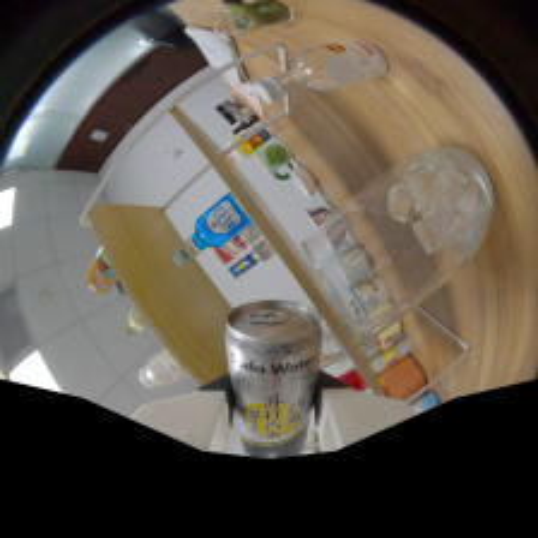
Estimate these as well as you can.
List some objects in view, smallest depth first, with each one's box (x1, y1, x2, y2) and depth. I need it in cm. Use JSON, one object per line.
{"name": "blue bottle", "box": [173, 192, 252, 264], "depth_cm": 18.8}
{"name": "red box", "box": [339, 370, 367, 391], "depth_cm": 23.4}
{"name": "clear plastic bottle", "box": [139, 351, 187, 389], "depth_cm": 24.2}
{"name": "orange box", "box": [382, 353, 428, 401], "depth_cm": 55.5}

